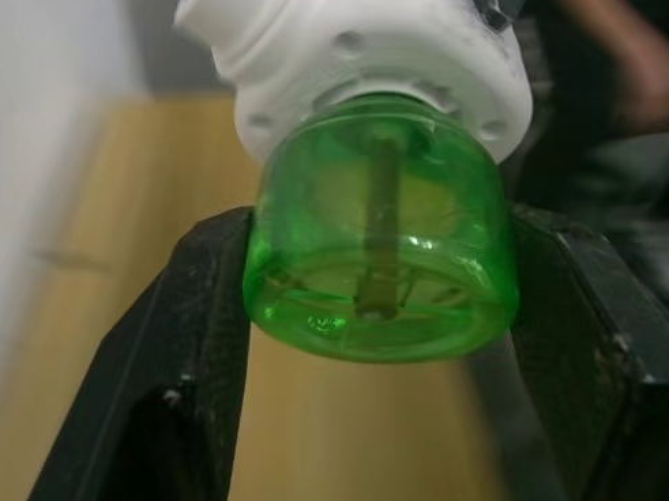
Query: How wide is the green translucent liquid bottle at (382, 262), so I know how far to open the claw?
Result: 3.9 cm
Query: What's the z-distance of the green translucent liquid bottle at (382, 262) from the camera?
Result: About 7.5 cm.
